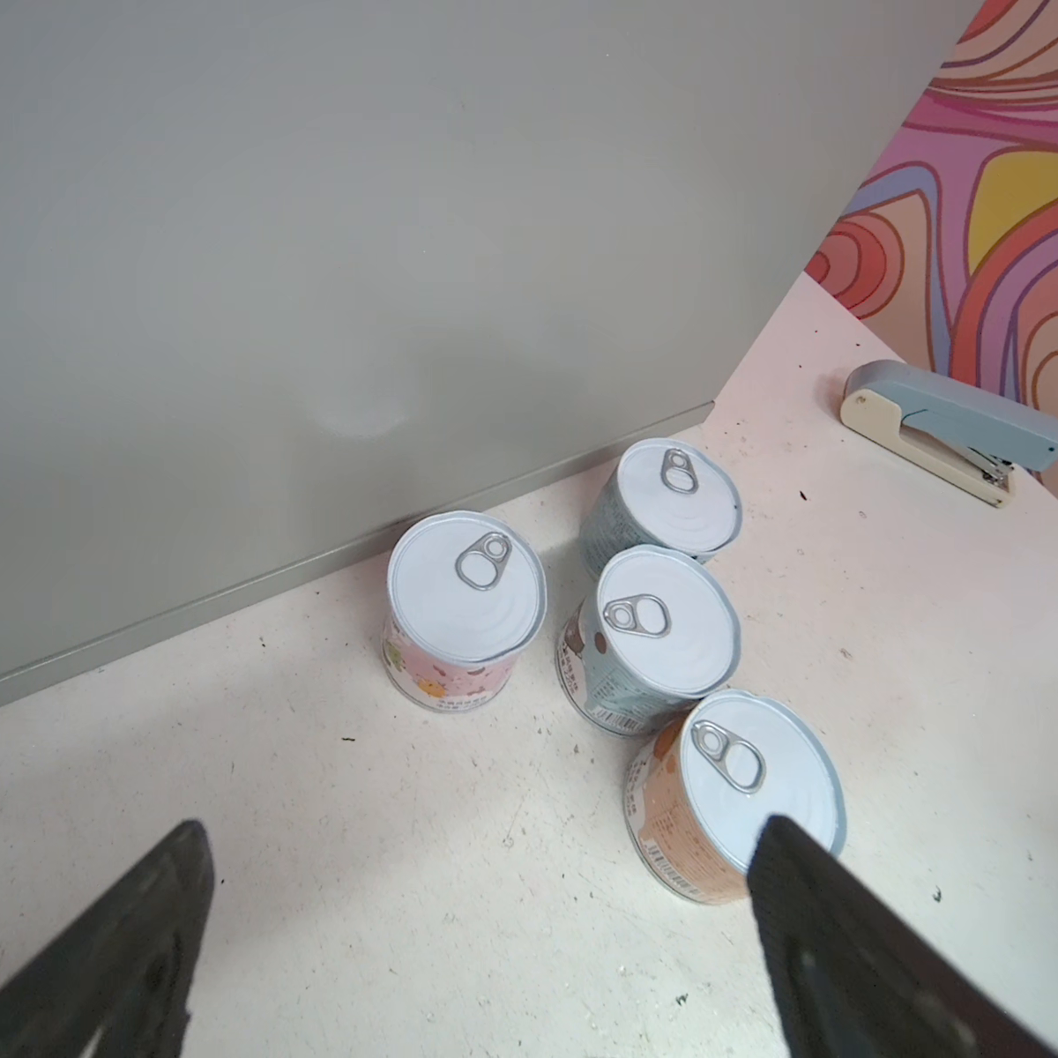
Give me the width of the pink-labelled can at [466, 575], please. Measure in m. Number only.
0.070
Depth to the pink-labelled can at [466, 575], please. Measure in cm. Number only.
27.7
